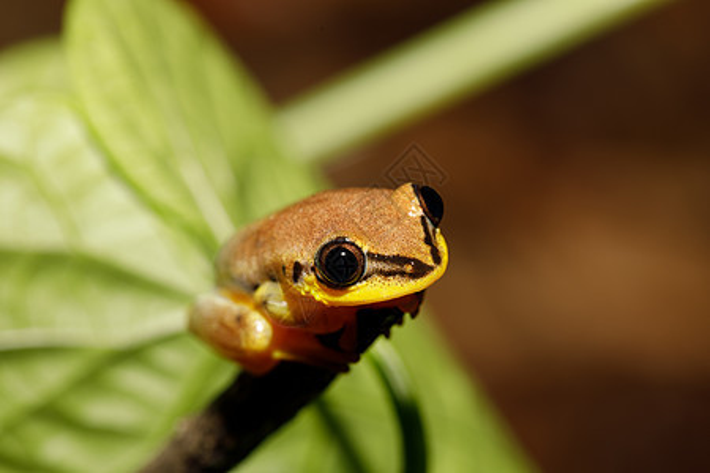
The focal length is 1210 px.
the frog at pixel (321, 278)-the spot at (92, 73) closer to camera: frog at pixel (321, 278)
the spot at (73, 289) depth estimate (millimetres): 151
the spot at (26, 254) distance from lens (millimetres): 148
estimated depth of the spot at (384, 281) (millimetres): 102
